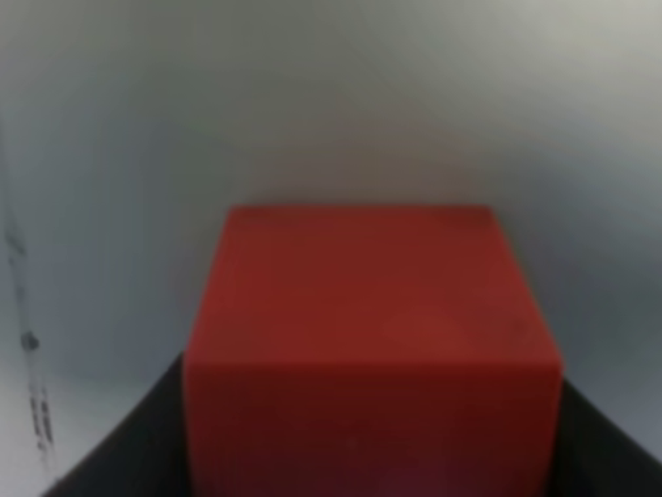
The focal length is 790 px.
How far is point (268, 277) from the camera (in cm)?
10.3
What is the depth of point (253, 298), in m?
0.098
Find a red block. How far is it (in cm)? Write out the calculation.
Location: (371, 356)
Opposite edges: (186, 351), (556, 351)
Size in the image = 556 - 186 = 370 px
True size ≈ 4.1 cm
Distance = focal length × true size / size in the image = 790 × 4.1 / 370 = 8.8 cm
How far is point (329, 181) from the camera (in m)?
0.127
